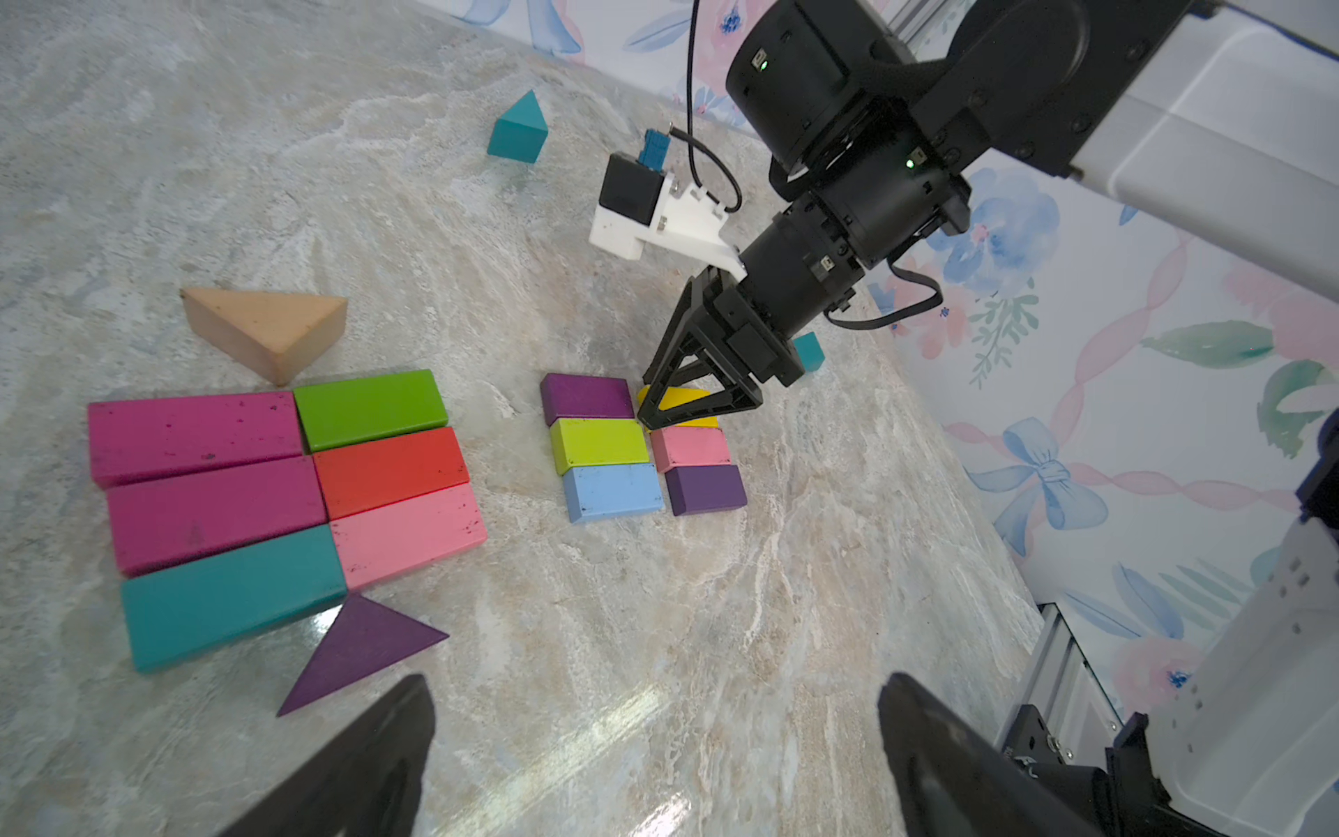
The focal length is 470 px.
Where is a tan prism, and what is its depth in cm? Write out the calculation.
Pixel: (267, 326)
Edge pixels: (259, 375), (264, 292)
Apparent span = √((264 − 259)² + (375 − 292)²) = 83 px
True span ≈ 3.5 cm
Depth = focal length × true span ÷ apparent span = 470 × 3.5 ÷ 83 = 19.8 cm
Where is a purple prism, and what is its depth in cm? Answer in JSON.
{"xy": [354, 649], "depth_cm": 17.4}
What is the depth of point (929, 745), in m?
0.078
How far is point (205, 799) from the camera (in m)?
0.159
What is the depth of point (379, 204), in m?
0.285
